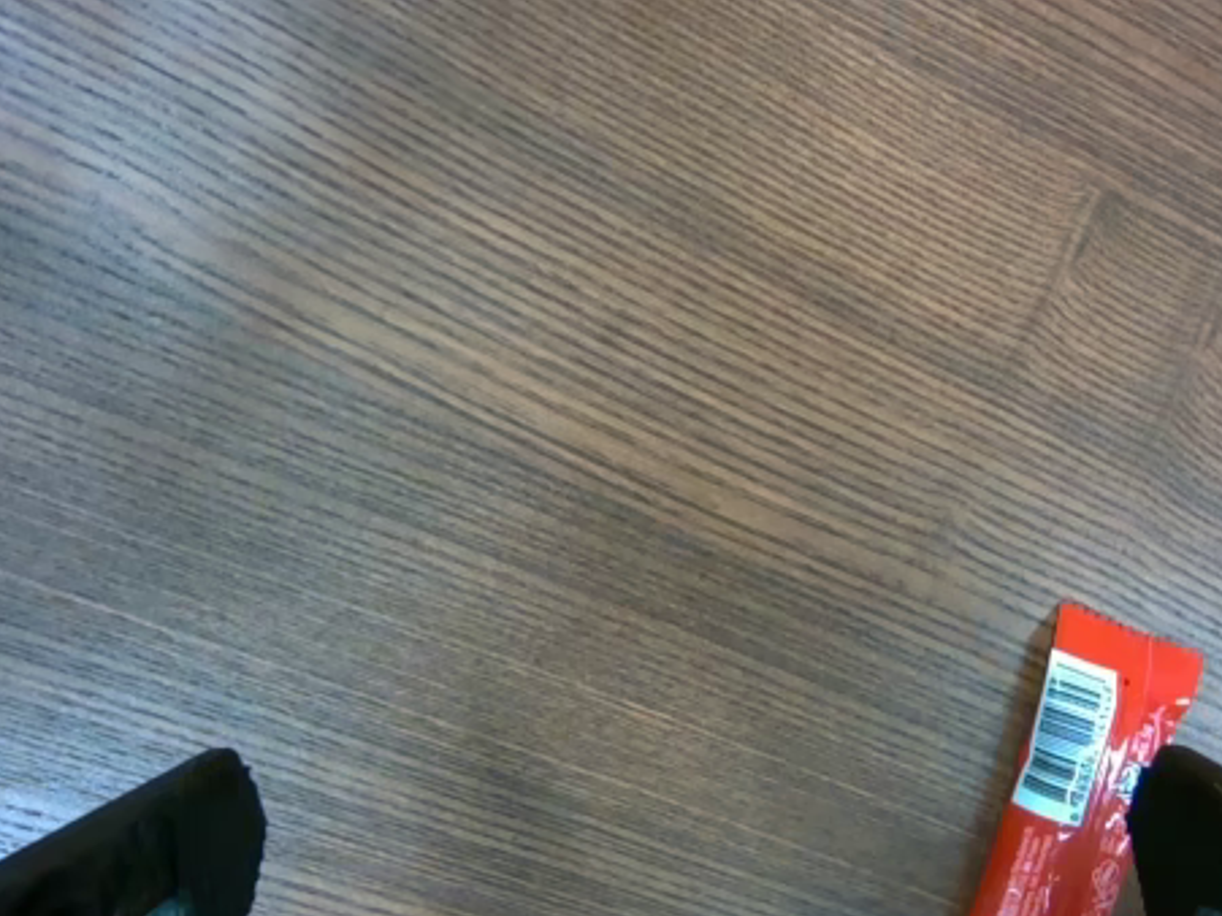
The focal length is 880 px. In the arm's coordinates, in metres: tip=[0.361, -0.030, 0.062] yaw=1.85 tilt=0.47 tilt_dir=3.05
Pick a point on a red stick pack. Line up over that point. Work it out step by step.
Red stick pack: at (1123, 676)
Going straight down, the gripper lands at: (629, 655)
Gap right in the picture ~ 0.102 m
Gap up in the picture ~ -0.007 m
Picture right, in the arm's axes = (cos(yaw), sin(yaw)) = (cos(1.85), sin(1.85)) = (-0.276, 0.961)
Picture up, in the arm's axes = (-sin(yaw), cos(yaw)) = (-0.961, -0.276)
Move = gap right * picture right + gap up * picture up = 0.102 * (-0.276, 0.961) + (-0.007) * (-0.961, -0.276) = (-0.021, 0.100) m
New position = tip + move = (0.361, -0.030) + (-0.021, 0.100) = (0.340, 0.070) m
Distance to move = sqrt((-0.021)**2 + 0.100**2) = 0.102 m
Already lined up (within 0.02 m)? 0.102 >= 0.02, so no
